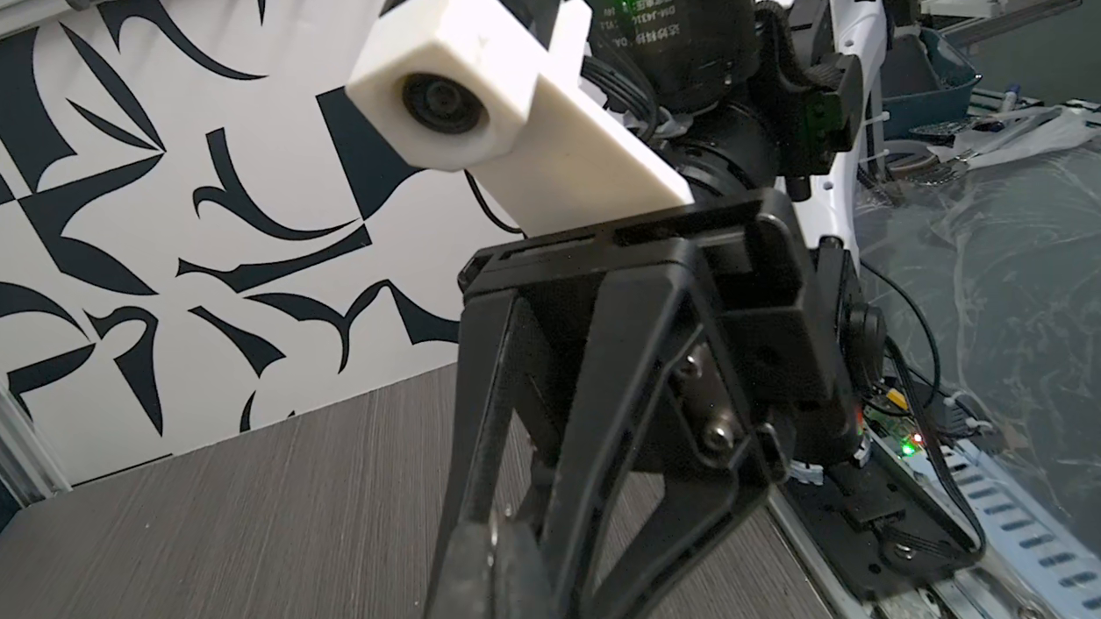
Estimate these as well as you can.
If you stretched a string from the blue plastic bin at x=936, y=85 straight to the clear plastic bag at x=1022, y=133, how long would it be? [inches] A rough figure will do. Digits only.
5
